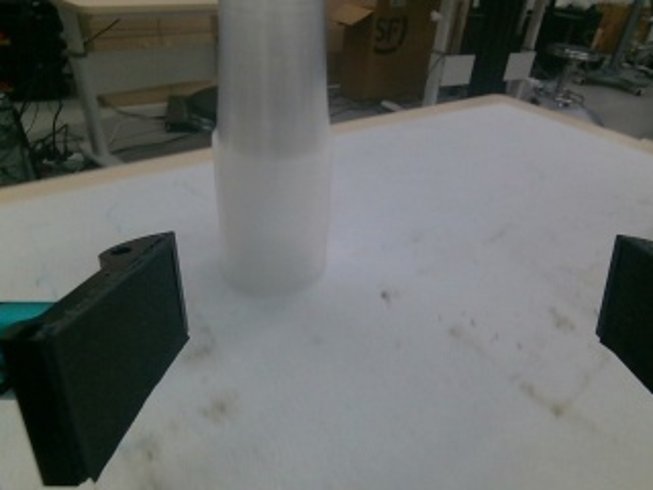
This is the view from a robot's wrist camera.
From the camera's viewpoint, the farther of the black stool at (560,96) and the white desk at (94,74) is the black stool.
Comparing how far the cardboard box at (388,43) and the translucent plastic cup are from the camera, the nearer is the translucent plastic cup.
